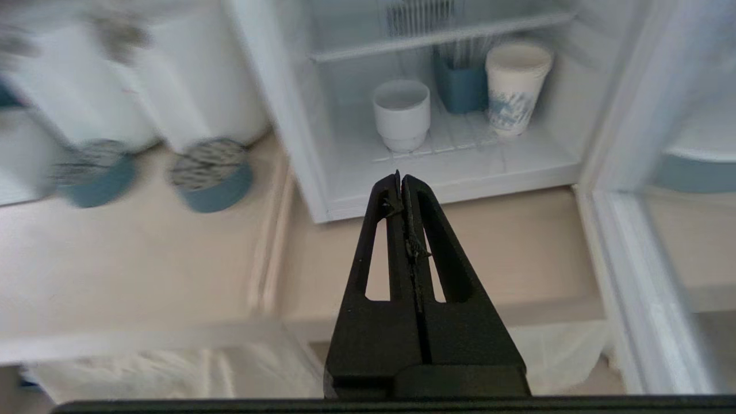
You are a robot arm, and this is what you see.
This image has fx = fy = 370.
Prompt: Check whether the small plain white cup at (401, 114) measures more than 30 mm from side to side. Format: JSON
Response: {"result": true}

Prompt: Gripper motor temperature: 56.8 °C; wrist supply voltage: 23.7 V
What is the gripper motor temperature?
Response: 56.8 °C

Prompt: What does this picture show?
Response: A black gripper points toward an open white compartment holding two cups and a blue container, with blurry white containers and round blue objects to the left.

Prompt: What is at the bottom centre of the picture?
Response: a black robot gripper

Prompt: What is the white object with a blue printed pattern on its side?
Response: It is a cup with a blue design.

